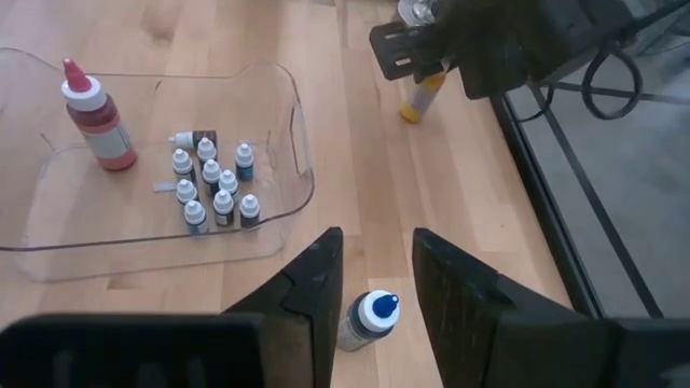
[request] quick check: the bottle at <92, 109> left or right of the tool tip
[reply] I'm going with left.
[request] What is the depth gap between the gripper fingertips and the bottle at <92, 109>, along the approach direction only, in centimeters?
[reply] 19.3 centimeters in the pointing direction.
